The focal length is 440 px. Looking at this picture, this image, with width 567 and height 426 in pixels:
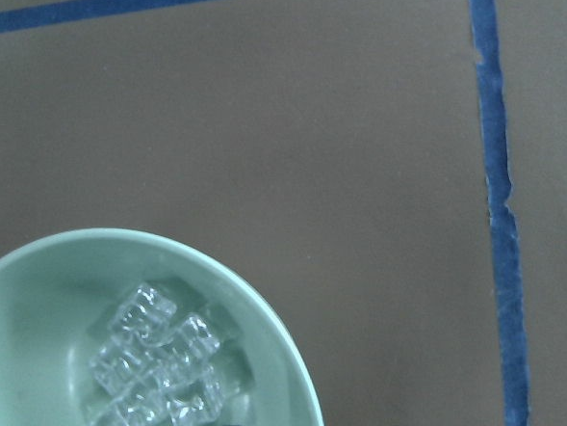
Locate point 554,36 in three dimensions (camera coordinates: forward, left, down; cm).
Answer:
(17.2, -10.5, -6.9)

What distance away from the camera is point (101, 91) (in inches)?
7.73

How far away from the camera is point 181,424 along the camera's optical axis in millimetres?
182

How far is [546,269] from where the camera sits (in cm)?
17.2

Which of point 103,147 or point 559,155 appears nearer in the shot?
point 559,155

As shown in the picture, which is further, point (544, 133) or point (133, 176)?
point (133, 176)

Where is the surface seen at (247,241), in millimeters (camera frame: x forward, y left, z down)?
(187, 15, 12)

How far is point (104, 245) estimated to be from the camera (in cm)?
14.9

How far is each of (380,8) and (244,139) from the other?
0.253ft

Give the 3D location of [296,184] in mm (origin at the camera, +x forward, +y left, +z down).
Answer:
(184, -6, -12)

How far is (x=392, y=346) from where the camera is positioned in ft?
0.586

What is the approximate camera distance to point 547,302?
17.1 cm

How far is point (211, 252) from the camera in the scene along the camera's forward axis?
18.9 cm

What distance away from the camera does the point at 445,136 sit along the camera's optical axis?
17.7 cm

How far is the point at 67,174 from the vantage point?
0.649 ft

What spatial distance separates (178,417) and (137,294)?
53 mm

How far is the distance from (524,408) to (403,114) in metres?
0.123

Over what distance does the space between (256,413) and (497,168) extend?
0.448ft

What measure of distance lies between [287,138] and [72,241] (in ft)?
0.298

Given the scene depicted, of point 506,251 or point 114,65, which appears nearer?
point 506,251

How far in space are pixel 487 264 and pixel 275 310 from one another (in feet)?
0.281
